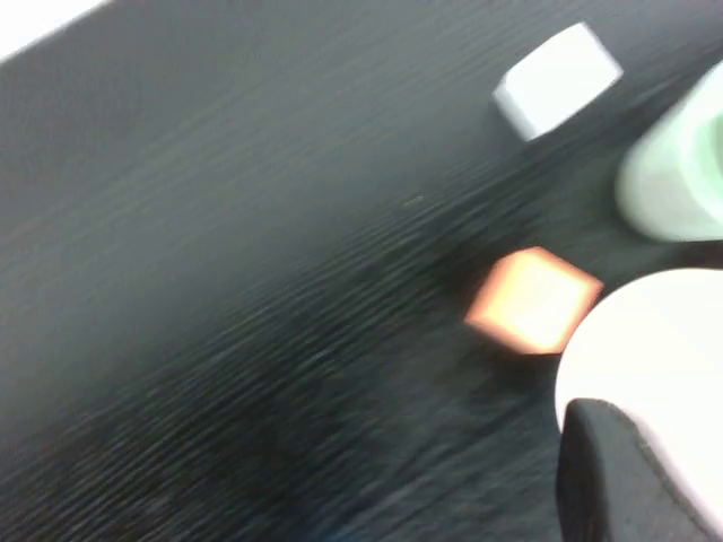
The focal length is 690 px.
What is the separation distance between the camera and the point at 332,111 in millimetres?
386

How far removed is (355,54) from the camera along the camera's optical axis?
0.391 metres

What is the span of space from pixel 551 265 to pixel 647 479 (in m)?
0.260

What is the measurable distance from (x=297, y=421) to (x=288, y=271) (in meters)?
0.080

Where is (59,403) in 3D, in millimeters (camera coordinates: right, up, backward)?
(-155, -64, -353)

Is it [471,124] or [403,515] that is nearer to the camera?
[403,515]

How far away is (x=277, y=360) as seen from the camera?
36.5cm

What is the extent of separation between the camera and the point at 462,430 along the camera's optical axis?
0.368 m

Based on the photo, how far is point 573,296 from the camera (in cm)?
33.0

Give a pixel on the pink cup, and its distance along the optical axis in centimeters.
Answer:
[644,340], 37.6 centimeters

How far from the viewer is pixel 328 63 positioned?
389 mm

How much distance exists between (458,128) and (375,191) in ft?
0.197

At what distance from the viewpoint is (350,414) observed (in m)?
0.363

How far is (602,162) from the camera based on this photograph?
392mm

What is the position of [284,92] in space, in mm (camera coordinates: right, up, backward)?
(-45, 104, -385)

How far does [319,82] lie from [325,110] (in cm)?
1.6

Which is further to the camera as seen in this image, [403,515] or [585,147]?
[585,147]

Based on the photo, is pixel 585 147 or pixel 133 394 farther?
pixel 585 147
